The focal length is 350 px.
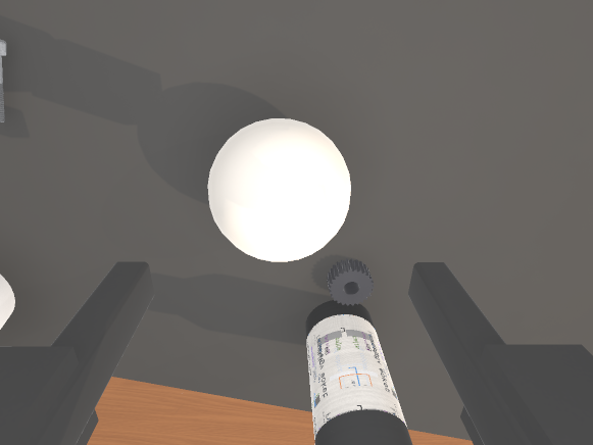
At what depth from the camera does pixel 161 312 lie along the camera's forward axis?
0.784 feet

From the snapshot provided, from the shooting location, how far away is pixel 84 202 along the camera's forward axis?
0.199 meters

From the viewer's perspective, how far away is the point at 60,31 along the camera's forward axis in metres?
0.160

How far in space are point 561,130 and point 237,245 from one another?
185 mm

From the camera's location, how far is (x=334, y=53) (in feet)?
0.554

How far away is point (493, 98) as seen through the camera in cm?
18.2

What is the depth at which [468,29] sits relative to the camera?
16.6 centimetres

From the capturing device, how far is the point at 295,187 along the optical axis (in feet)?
0.435

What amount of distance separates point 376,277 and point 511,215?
0.296 ft

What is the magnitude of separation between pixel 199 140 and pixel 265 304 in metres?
0.118

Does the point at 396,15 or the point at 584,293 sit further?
the point at 584,293

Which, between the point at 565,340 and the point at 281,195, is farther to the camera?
the point at 565,340

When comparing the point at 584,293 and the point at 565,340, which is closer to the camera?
the point at 584,293

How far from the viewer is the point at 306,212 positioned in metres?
0.136

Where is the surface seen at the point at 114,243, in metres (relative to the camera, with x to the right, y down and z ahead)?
(-0.112, 0.013, 0.213)

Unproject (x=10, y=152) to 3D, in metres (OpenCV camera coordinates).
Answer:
(-0.154, -0.038, 0.185)

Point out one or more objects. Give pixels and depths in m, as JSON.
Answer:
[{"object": "gear", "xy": [351, 289], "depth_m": 0.227}, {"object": "bottle", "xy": [352, 390], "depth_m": 0.178}, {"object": "ball", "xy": [279, 190], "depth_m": 0.132}]

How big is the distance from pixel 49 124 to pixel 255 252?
13.2 cm
